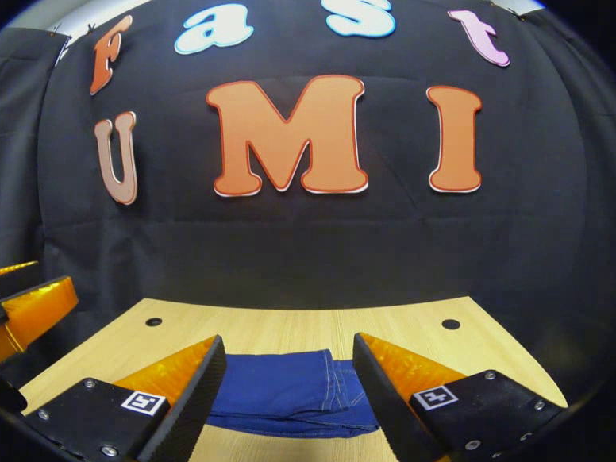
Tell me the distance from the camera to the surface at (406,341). about 52.4cm
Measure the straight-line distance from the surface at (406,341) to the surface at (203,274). about 58.8cm
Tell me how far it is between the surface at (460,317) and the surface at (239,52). about 98.5cm
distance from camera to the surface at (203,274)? about 68.3cm
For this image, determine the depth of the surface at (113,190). about 59.4cm
